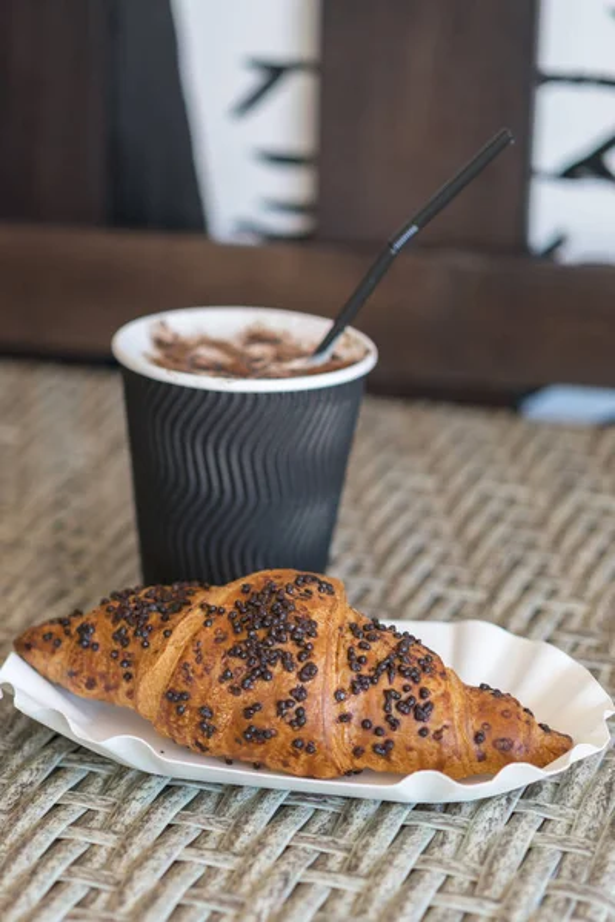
Based on this photo, what's the distance between the point at x=163, y=437 and the black paper cup at x=236, y=452? 1.0 inches
What distance separates the black drinking straw at x=411, y=232 from the camera? 25.9 inches
How long would a straight line from the black drinking straw at x=411, y=232 to the cup rim at x=237, y=384 be? 2.9 inches
Which of the cup rim at x=237, y=384 or the point at x=609, y=103 is the shorter distance from the camera? The cup rim at x=237, y=384
Along the viewing direction, how far away is the black paper cup at x=236, y=452? 26.2 inches
What distance separates the croissant at x=283, y=681 from the camera? 22.9 inches
If I'm looking through this camera, how far away is the point at x=163, y=437? 26.4 inches
